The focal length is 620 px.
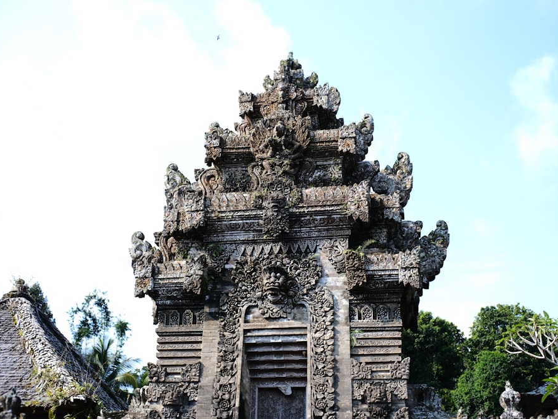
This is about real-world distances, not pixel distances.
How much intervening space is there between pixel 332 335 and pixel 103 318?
29.7 meters

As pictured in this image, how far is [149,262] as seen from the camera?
1284 cm

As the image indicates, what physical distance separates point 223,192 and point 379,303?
14.9ft

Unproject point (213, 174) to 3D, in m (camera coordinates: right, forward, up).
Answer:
(-1.58, 14.86, 0.85)

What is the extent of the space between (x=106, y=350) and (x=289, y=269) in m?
24.6

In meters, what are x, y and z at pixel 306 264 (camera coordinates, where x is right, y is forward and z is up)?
(0.56, 12.55, -1.11)

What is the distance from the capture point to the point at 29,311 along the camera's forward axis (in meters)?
15.9

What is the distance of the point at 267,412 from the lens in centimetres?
1214

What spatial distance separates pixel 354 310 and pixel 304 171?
3.64m

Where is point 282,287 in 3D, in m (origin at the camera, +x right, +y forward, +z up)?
(0.06, 12.23, -1.54)

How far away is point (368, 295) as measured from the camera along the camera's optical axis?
39.6 feet

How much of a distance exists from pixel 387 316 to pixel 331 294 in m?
1.16

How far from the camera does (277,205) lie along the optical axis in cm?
1277

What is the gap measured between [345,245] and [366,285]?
3.48ft

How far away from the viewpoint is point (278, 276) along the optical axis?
483 inches

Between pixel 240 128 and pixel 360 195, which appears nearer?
pixel 360 195

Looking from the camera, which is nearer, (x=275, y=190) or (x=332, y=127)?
(x=275, y=190)

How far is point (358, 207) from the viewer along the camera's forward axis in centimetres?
1236

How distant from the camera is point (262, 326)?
12192 mm

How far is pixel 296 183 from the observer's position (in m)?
14.0

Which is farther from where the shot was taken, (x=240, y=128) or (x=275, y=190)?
(x=240, y=128)
